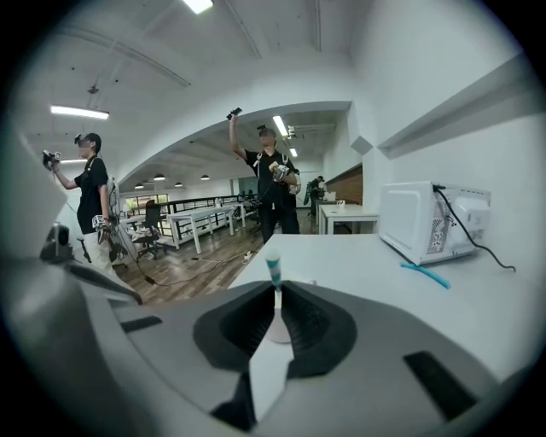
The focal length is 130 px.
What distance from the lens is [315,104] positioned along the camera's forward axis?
51.66 inches

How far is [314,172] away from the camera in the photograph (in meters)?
5.267

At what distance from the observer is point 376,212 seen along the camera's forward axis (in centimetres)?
124.5

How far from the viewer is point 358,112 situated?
1.104 m

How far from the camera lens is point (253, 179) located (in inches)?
184.02

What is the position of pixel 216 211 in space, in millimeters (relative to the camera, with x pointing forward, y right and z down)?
(2479, -1205, -133)

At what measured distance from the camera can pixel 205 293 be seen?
1.166 meters

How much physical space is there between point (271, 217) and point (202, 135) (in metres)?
1.961

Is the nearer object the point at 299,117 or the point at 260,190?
the point at 260,190

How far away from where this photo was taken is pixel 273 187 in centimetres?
137.3

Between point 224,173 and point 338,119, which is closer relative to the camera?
point 338,119

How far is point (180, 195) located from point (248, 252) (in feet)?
15.886

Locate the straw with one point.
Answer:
(273, 267)

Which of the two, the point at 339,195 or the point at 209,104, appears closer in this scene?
the point at 209,104

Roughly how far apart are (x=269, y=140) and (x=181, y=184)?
5.264 metres

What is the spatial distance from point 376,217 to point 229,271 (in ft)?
6.057

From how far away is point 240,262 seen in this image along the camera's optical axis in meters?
1.820

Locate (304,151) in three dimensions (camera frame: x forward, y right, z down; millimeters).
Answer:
(5219, 1258, -2914)

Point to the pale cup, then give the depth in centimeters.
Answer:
(277, 329), 15.9 centimeters
